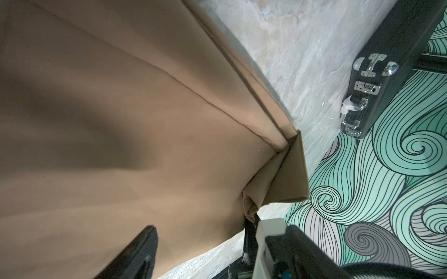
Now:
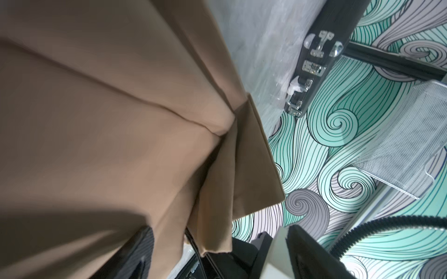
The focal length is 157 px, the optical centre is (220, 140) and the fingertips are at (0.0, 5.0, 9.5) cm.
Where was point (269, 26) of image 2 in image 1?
[304, 63]
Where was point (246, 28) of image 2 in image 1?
[283, 68]
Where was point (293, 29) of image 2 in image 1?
[333, 58]
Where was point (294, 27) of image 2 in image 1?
[335, 56]
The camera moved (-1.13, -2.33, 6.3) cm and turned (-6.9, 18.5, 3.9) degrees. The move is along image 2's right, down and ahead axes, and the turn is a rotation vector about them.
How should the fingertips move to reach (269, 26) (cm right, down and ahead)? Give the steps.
Match in image 1: (304, 63)
Lens distortion: small
Corrected for the turn = (304, 63) rotated by (6.9, -18.5, -3.9) degrees = (244, 44)
Shift in x = 244 - 269 = -25 px
Pixels from centre = 244 - 220 = 24 px
Depth = (focal length × move right - pixels from centre × move ahead) / shift = (157 × (-1.13) - 24 × 6.3) / (-25) = (-177.41 - 151.2) / (-25) = -328.61 / (-25) = 13.1 cm
Right of the camera ≈ 4.1 cm
Down from the camera ≈ -9.0 cm
From the fingertips = (right, down, depth) - fingertips = (4.1, -9.0, 13.1) - (0.0, 5.0, 9.5) = (4.1, -14.0, 3.6) cm
Between the fingers? no
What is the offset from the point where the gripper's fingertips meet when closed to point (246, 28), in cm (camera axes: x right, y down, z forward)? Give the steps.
Match in image 1: (283, 68)
Lens distortion: small
Corrected for the turn = (283, 68) rotated by (6.9, -18.5, -3.9) degrees = (226, 47)
Shift in x = 226 - 246 = -20 px
Pixels from centre = 226 - 220 = 6 px
Depth = (focal length × move right - pixels from centre × move ahead) / shift = (157 × (-1.13) - 6 × 6.3) / (-20) = (-177.41 - 37.8) / (-20) = -215.21 / (-20) = 10.8 cm
Right of the camera ≈ 1.8 cm
Down from the camera ≈ -7.3 cm
From the fingertips = (right, down, depth) - fingertips = (1.8, -7.3, 10.8) - (0.0, 5.0, 9.5) = (1.8, -12.3, 1.3) cm
Between the fingers? no
